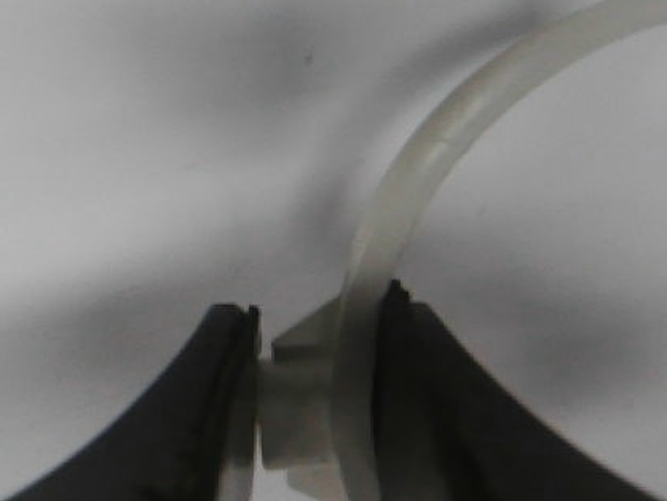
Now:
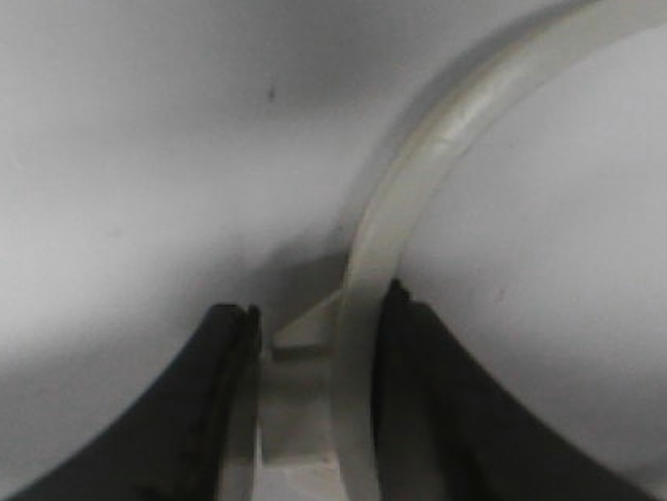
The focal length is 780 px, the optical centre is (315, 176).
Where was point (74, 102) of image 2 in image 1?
[182, 72]
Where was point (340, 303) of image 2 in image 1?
moved
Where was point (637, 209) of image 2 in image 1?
[601, 149]
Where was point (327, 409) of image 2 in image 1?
moved
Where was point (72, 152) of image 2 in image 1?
[180, 109]
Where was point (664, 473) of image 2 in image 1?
[627, 353]
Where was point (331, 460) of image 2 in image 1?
moved
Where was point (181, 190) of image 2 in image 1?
[259, 137]
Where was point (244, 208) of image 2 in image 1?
[307, 150]
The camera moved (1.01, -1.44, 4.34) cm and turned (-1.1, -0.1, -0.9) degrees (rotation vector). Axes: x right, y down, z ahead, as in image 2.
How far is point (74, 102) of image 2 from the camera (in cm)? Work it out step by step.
Match in image 1: (182, 72)
Lens distortion: small
Corrected for the turn = (182, 72) rotated by (1.1, 0.1, 0.9) degrees = (185, 55)
Parallax in x = 185 − 74 = 111 px
Pixels from centre = 185 − 315 = -130 px
Depth = (focal length × move right − pixels from centre × move ahead) ÷ parallax = (780 × 1.01 − (-130) × 4.34) ÷ 111 = (787.8 − (-564.2)) ÷ 111 = 1352 ÷ 111 = 12.2 cm
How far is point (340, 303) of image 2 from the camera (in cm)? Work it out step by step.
Match in image 1: it moved, so can't triangulate
Depth ≈ 12.2 cm
